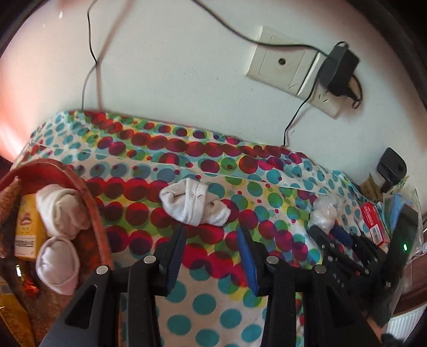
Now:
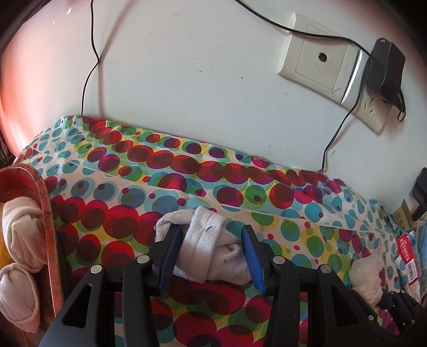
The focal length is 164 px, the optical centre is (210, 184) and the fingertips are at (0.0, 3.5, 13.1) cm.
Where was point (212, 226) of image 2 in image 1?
[201, 194]
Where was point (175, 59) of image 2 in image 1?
[164, 63]
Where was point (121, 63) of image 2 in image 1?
[117, 66]
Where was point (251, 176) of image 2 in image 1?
[225, 151]
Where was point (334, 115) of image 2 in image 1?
[292, 104]
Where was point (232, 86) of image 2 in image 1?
[209, 85]
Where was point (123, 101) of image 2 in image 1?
[120, 97]
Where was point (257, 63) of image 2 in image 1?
[228, 68]
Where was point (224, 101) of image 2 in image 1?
[203, 96]
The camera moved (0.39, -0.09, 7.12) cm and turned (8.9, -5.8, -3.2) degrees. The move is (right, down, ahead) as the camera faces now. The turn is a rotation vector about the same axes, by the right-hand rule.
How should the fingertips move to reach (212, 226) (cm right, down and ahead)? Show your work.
Same point in image 1: (201, 194)
Lens distortion: small
With the camera's turn undone = (201, 194) rotated by (-8.9, 5.8, 3.2) degrees = (216, 220)
Shift in y = 220 - 226 = -6 px, too small to triangulate
Estimated depth ~ 10.8 cm
Right of the camera = (x - centre x) * depth / focal length = (212 - 210) * 10.8 / 164 = 0.1 cm
Down from the camera = (y - centre y) * depth / focal length = (226 - 184) * 10.8 / 164 = 2.8 cm
From the fingertips = (right, down, depth) - fingertips = (0.1, 2.8, 10.8) - (0.0, 3.5, 13.1) = (0.1, -0.7, -2.3) cm
Is that point where the fingertips would close? maybe
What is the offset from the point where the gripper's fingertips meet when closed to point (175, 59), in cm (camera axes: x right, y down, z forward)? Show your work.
Same point in image 1: (164, 63)
Lens distortion: large, but it mostly cancels out here
With the camera's turn undone = (164, 63) rotated by (-8.9, 5.8, 3.2) degrees = (190, 99)
Shift in y = 99 - 59 = 40 px
Pixels from centre = 99 - 184 = -85 px
Depth = (focal length * move down - pixels from centre * move ahead) / shift = (164 * (-0.09) - (-85) * 7.12) / 40 = (-14.76 - (-605.2)) / 40 = 590.44 / 40 = 14.8 cm
Right of the camera ~ -4.1 cm
Down from the camera ~ -14.7 cm
From the fingertips = (right, down, depth) - fingertips = (-4.1, -14.7, 14.8) - (0.0, 3.5, 13.1) = (-4.1, -18.2, 1.7) cm
Is that point where the fingertips would close? no
